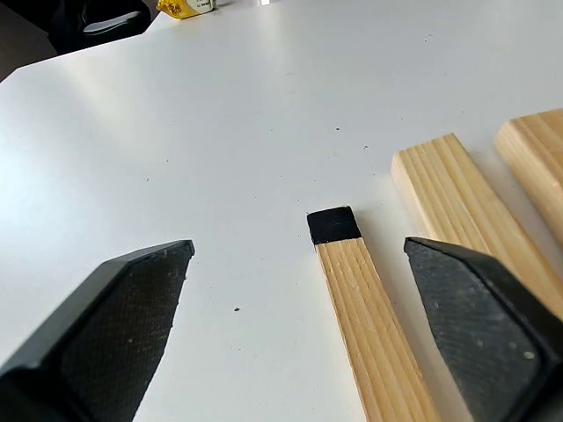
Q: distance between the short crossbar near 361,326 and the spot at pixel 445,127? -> I get 15.2 centimeters.
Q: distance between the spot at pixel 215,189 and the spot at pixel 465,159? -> I get 15.3 centimeters.
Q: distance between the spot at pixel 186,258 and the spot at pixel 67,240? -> I get 13.9 centimeters.
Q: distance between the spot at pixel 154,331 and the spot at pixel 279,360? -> I get 5.9 centimeters.
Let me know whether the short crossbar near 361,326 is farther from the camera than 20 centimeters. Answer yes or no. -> No.
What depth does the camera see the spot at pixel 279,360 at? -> Maybe 11.5 centimeters.
